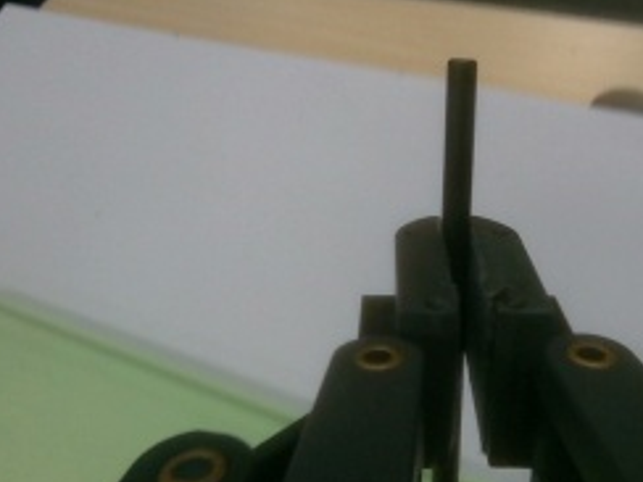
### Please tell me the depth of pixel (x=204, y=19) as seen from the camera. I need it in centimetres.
49.3 cm

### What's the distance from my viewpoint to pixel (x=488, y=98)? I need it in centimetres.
35.2 cm

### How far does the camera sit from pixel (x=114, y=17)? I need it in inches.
20.9 in

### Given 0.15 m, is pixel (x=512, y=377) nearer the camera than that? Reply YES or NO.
YES

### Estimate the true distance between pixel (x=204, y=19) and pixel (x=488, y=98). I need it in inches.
10.5 in

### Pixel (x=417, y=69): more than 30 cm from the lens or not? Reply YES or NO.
YES

